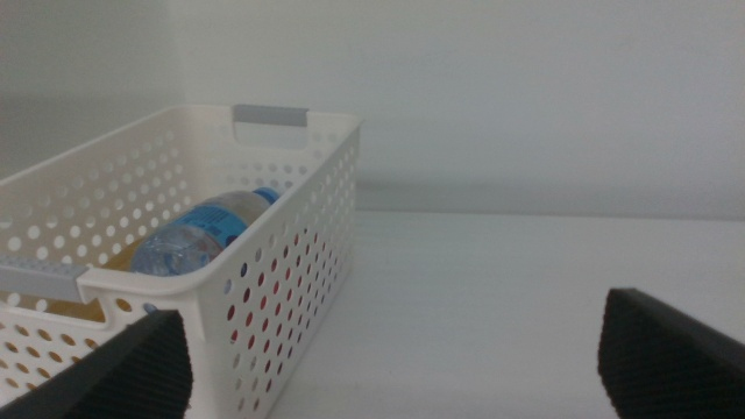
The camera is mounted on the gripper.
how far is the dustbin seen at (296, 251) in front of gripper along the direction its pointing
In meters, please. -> Approximately 0.191 m.
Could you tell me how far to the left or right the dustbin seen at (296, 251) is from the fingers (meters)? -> 0.050 m left.
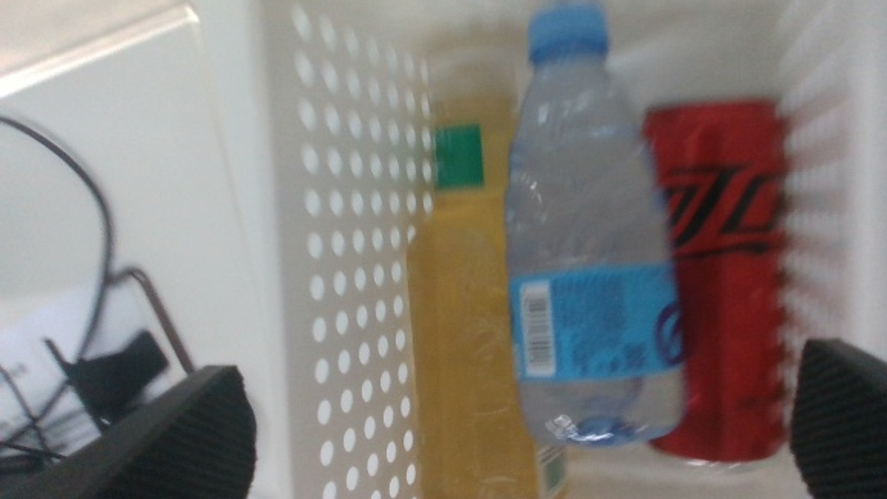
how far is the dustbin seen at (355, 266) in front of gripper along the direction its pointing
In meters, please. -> Approximately 0.149 m.
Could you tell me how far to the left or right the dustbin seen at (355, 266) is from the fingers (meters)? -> 0.057 m left.
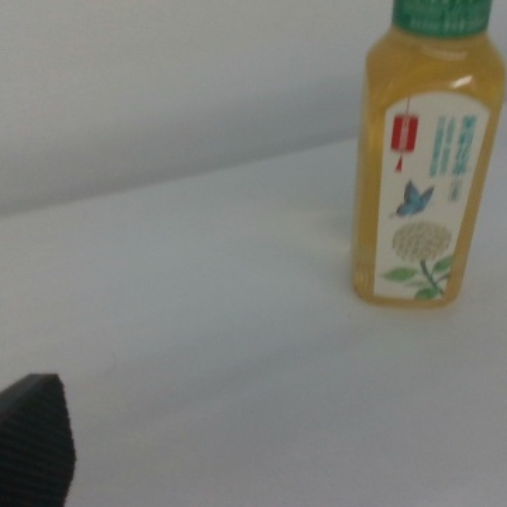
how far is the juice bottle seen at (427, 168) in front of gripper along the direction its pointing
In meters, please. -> Approximately 0.182 m.
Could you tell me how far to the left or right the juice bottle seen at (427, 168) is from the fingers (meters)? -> 0.058 m right.
